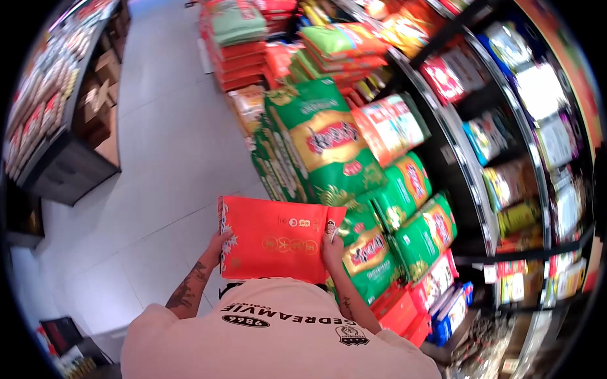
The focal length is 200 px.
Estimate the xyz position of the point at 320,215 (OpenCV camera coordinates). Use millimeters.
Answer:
(49, 73, 561)

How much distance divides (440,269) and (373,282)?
525 millimetres

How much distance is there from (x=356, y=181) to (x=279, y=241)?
44.0 cm

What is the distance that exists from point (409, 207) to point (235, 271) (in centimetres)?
109.4

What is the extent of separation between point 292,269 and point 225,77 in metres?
1.503

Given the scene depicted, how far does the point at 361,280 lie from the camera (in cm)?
104.4

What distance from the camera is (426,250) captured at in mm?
1014

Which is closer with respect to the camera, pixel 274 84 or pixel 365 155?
pixel 365 155

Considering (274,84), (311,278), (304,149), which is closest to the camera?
(311,278)

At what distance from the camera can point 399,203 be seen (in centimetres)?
114.9

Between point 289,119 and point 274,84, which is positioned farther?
point 274,84

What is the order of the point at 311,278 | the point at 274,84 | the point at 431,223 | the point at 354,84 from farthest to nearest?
1. the point at 274,84
2. the point at 354,84
3. the point at 431,223
4. the point at 311,278

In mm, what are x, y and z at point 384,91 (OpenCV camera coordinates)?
(569, -687, 1190)

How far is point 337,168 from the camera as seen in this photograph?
2.628 feet

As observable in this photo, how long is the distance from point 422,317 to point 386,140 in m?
1.155

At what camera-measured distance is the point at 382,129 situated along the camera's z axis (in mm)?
1033

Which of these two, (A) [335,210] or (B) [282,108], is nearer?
(A) [335,210]

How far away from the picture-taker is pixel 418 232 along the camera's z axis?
1.034m

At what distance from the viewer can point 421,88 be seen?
868 millimetres

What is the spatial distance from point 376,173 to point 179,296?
2.811 ft

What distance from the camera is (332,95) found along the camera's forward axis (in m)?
0.872

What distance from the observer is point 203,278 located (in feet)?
1.465

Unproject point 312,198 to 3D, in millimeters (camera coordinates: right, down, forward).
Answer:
(40, 38, 842)
